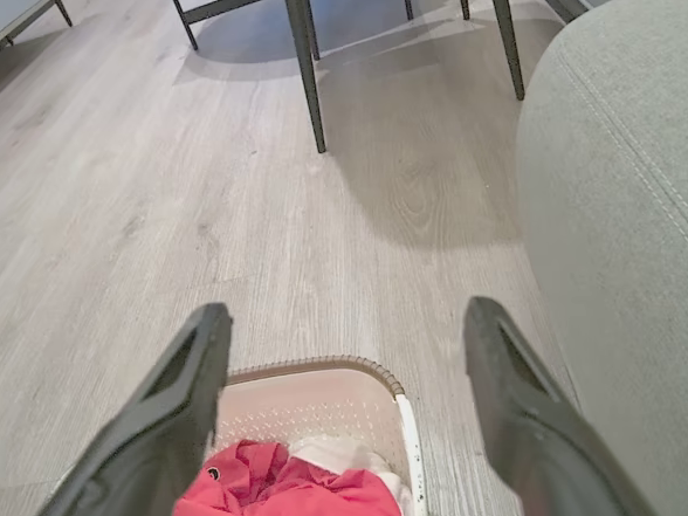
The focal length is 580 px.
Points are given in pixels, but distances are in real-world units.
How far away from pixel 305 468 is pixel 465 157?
591 mm

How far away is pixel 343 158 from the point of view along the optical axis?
106.9 cm

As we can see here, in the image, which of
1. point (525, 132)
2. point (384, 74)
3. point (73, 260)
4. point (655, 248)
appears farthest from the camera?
point (384, 74)

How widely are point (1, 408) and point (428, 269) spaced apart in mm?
636

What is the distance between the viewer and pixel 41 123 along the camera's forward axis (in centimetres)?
168.7

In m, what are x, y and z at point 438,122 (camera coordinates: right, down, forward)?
(0.176, -0.255, 1.065)

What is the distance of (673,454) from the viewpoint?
0.301m

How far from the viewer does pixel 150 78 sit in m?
1.702

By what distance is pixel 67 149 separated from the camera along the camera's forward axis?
1487mm

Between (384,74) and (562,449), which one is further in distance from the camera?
(384,74)

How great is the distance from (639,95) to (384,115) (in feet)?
2.635

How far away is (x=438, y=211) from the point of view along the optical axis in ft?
2.874

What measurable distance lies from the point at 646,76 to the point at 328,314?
0.505 metres

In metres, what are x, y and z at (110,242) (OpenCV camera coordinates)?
(-0.435, -0.030, 1.075)

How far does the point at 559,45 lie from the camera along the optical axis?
1.604 feet

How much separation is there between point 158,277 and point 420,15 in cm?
98.4

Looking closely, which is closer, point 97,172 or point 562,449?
point 562,449

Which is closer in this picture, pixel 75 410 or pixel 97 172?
pixel 75 410

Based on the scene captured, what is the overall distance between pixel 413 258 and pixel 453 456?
0.985 ft

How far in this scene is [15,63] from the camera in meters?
2.332

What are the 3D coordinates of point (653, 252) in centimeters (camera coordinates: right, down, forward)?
(16.9, -0.4, 31.6)

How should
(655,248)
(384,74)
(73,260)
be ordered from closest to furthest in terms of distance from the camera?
(655,248), (73,260), (384,74)

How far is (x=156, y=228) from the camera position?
106.9cm
